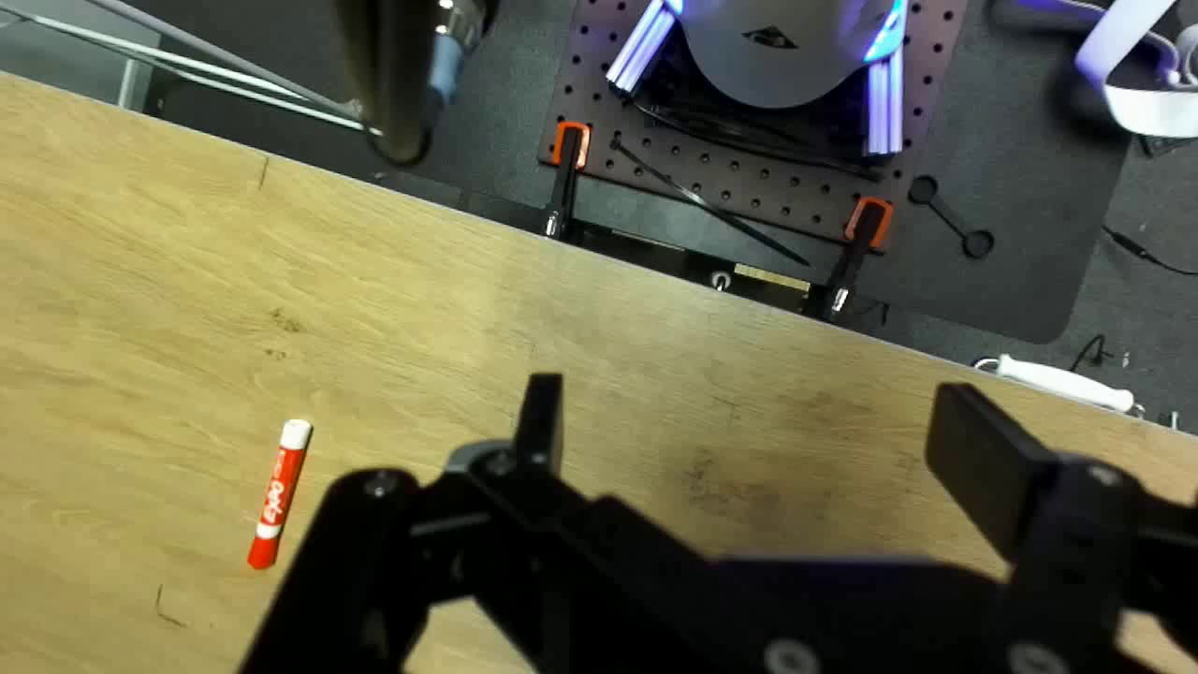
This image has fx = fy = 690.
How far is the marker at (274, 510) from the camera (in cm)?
56.0
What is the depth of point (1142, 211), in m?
1.240
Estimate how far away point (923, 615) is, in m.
0.088
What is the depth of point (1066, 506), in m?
0.105
